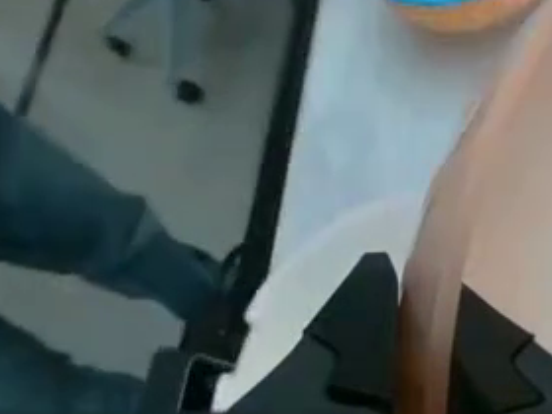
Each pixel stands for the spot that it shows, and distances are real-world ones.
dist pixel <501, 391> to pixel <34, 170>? 31.0 inches
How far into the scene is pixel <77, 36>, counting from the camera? Estimated at 86.6 inches.
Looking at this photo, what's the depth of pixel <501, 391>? Its depth is about 2.4 inches.
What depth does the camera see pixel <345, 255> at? Somewhere near 14.3 inches.
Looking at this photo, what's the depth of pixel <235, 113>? I'd say 66.0 inches.
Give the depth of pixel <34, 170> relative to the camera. I'd say 30.9 inches.
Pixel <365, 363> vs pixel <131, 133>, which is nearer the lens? Pixel <365, 363> is the nearer one.
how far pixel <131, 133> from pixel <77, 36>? That's roughly 22.2 inches.
